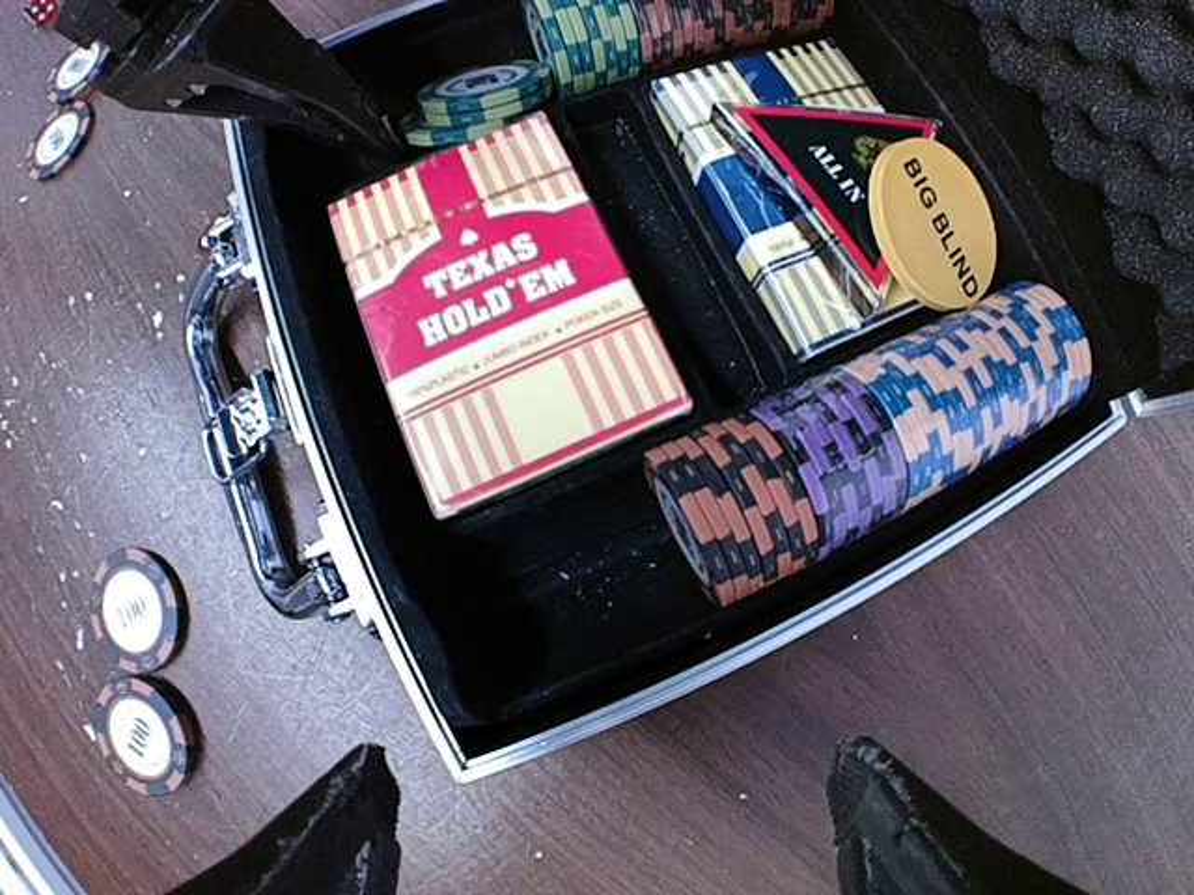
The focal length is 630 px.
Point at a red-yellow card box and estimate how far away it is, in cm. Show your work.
Pixel: (504, 336)
Edges: (378, 365), (621, 258)
Span in pixels = √((621 − 378)² + (365 − 258)²) = 266 px
Real span ≈ 6.5 cm
Depth = focal length × real span / span in pixels = 630 × 6.5 / 266 = 15.4 cm
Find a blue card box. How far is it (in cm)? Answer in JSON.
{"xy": [784, 206], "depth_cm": 15.2}
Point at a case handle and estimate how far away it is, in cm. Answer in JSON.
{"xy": [252, 467], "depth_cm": 15.0}
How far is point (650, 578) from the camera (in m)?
0.159
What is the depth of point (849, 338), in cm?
15.1
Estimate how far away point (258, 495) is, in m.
0.159
